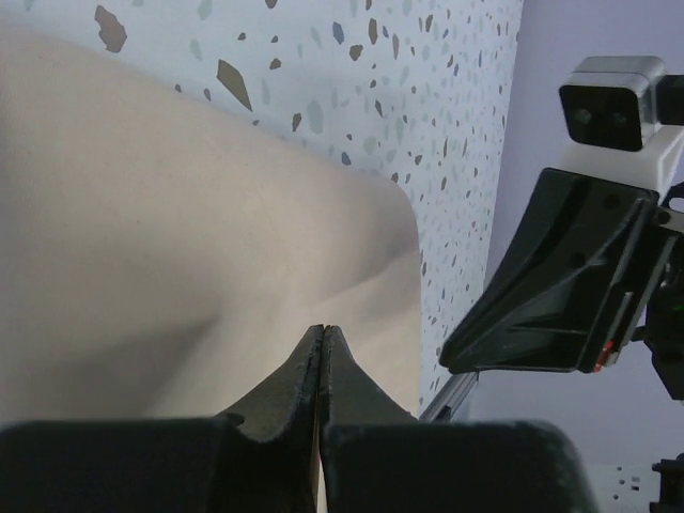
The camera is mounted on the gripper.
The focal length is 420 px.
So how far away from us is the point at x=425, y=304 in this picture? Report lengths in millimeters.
566 mm.
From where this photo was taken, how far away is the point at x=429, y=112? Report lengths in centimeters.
45.6 cm.
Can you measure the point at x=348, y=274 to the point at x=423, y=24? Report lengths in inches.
11.8 in.
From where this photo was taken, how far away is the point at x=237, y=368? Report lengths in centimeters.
17.4 cm.
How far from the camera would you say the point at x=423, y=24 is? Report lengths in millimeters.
406 mm.
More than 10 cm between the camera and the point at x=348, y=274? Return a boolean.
True
